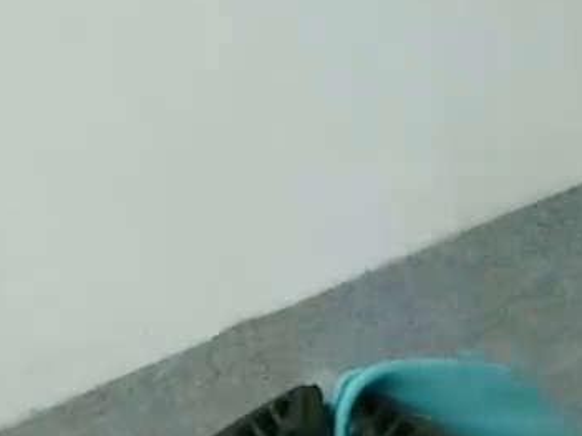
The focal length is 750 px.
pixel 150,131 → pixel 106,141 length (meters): 0.029
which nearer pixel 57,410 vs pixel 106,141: pixel 106,141
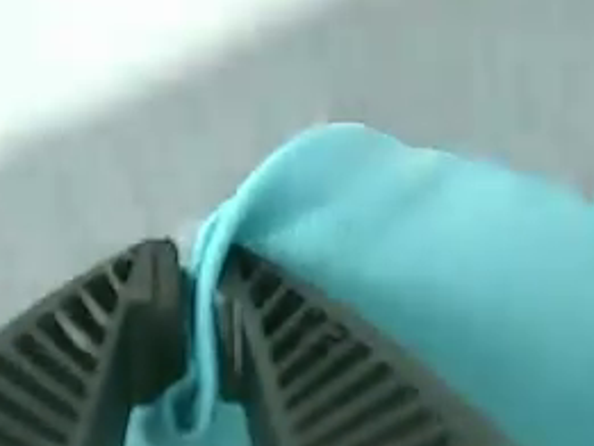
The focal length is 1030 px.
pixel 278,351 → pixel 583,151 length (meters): 0.354
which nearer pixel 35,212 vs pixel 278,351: pixel 278,351
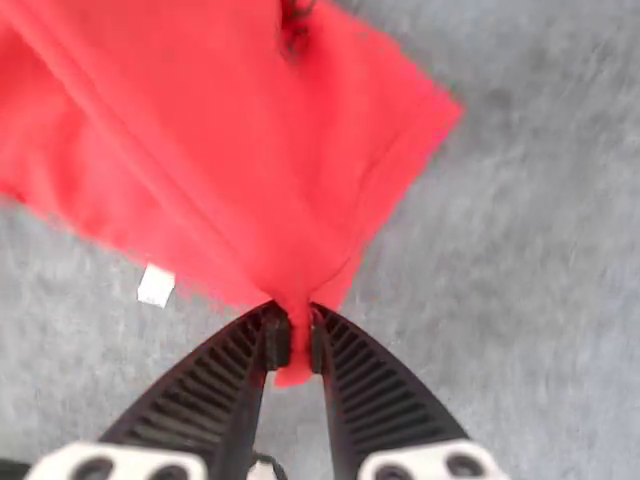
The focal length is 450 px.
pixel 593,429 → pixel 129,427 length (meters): 0.295
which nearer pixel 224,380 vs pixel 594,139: pixel 224,380
